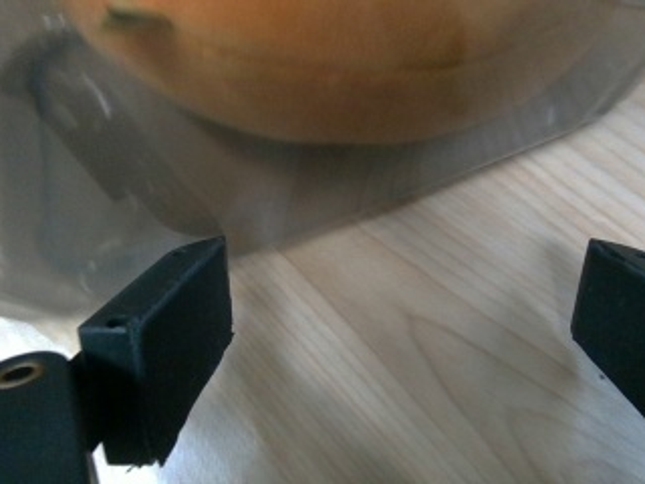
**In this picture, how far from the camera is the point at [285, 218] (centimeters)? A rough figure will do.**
about 12 centimeters

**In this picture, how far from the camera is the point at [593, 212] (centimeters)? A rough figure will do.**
about 11 centimeters

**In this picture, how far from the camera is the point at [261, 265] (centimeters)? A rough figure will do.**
about 12 centimeters

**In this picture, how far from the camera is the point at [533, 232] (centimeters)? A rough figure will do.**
about 11 centimeters

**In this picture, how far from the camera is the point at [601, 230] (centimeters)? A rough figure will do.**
about 11 centimeters

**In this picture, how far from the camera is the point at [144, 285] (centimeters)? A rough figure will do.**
about 7 centimeters

